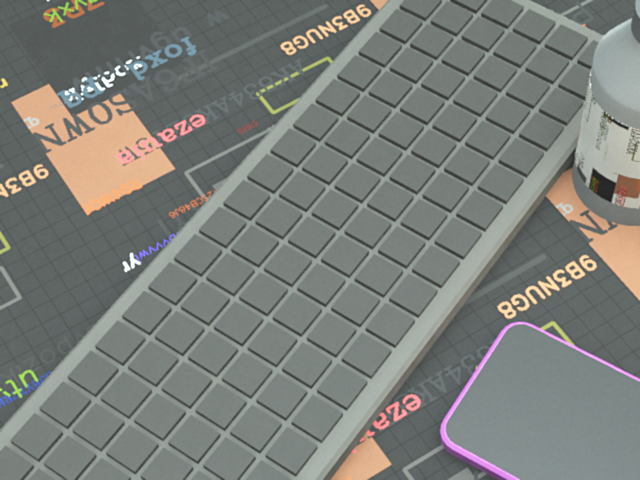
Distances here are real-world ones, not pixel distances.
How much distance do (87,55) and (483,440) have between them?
30.2 centimetres

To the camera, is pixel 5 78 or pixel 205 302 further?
pixel 5 78

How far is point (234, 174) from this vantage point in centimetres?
73.2

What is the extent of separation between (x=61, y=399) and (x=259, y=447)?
0.09m

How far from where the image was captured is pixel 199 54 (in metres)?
0.79

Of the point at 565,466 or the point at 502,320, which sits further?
the point at 502,320

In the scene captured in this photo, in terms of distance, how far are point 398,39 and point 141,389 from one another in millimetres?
234

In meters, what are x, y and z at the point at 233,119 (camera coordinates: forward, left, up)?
(0.769, 0.044, 0.061)

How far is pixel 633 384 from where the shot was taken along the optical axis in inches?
26.32

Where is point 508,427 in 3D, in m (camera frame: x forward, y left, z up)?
(0.658, -0.082, -0.082)

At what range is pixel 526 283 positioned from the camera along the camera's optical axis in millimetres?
709

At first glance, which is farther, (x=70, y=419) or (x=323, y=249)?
(x=323, y=249)

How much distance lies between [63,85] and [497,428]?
29.4 cm

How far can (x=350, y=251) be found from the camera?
702 mm

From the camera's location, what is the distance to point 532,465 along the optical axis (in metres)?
0.65

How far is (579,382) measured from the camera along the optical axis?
67.0cm

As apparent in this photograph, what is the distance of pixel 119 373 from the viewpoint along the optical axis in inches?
26.47
